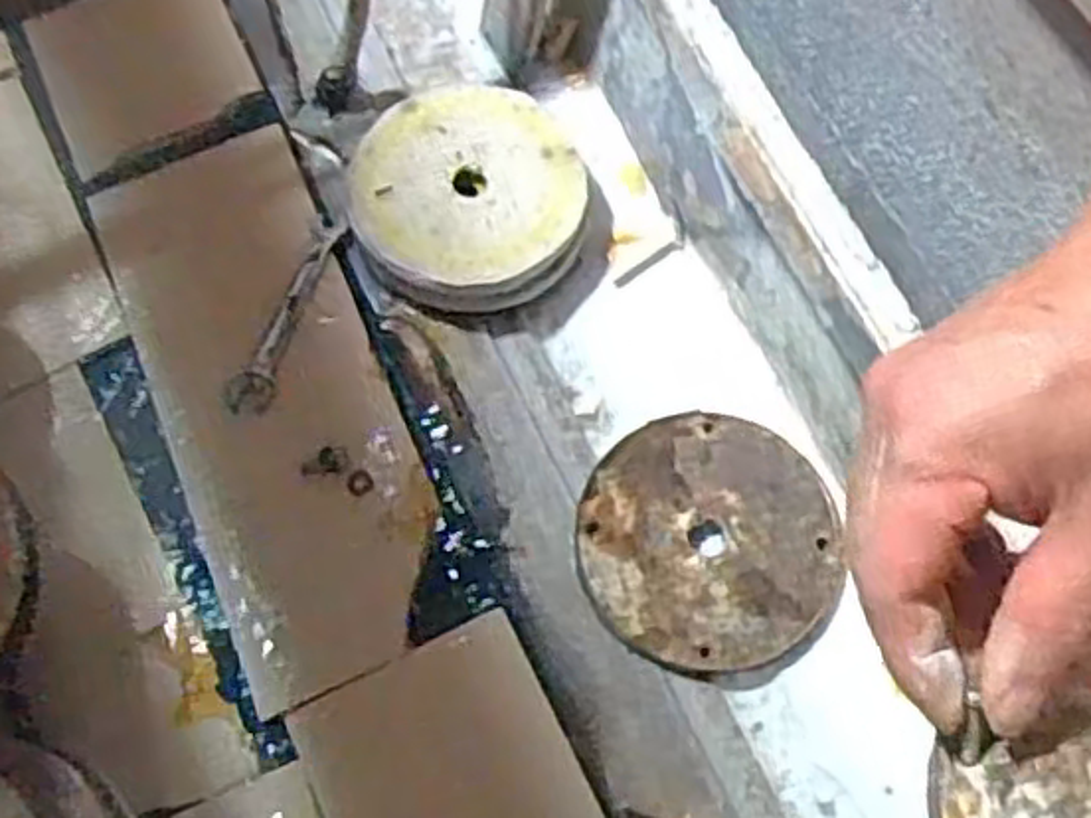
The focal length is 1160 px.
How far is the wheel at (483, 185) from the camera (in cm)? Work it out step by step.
Edge pixels: (348, 198), (591, 198)
True span parallel to the image plane ≈ 12.7 cm
Span in pixels = 591 - 348 = 243 px
Depth = focal length * true span / span in pixels = 1160 * 12.7 / 243 = 60.6 cm
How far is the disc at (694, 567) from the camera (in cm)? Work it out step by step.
Edge pixels: (715, 412), (715, 684)
True span parallel to the image plane ≈ 12.9 cm
Span in pixels = 684 - 412 = 272 px
Depth = focal length * true span / span in pixels = 1160 * 12.9 / 272 = 55.0 cm
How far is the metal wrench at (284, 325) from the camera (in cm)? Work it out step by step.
Edge pixels: (348, 228), (234, 414)
True span parallel to the image plane ≈ 11.3 cm
Span in pixels = sqrt((348 - 234)^2 + (414 - 228)^2) = 218 px
Depth = focal length * true span / span in pixels = 1160 * 11.3 / 218 = 60.1 cm
